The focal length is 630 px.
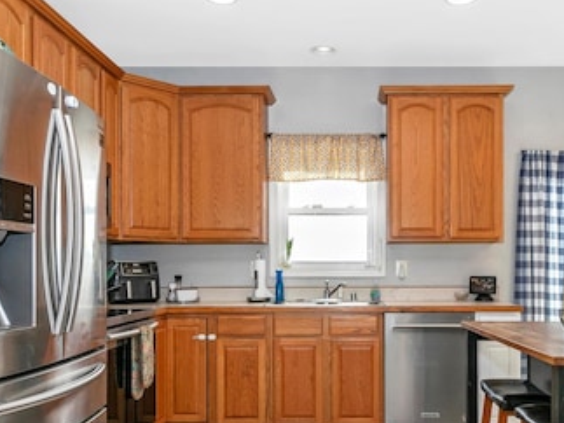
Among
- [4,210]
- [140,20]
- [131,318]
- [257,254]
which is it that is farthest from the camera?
[257,254]

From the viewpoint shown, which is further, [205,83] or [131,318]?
[205,83]

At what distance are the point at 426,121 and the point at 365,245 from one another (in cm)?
105

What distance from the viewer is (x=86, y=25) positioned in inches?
165

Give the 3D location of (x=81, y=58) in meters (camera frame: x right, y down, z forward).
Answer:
(-1.20, -0.90, 4.00)

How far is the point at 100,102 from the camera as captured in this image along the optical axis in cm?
427

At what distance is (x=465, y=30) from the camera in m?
4.14

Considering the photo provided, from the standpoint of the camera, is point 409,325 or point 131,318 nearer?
point 131,318

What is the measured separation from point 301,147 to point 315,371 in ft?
5.57

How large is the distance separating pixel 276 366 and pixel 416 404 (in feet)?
3.20

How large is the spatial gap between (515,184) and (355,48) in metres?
1.60

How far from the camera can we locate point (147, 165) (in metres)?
4.55

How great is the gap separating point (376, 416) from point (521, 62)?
2783 mm

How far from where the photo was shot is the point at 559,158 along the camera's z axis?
473cm

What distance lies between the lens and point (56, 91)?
2.11m

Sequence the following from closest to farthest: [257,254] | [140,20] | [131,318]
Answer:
1. [131,318]
2. [140,20]
3. [257,254]

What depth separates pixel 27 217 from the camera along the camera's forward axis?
189 centimetres

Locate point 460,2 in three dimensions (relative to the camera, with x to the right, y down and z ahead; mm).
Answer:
(1020, -1176, 3706)

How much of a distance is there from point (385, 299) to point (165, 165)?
1910mm

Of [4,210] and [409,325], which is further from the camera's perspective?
[409,325]

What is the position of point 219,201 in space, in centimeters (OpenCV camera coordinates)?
(-45, -6, 463)

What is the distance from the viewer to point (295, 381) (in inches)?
164

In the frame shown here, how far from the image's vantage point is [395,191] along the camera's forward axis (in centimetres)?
457
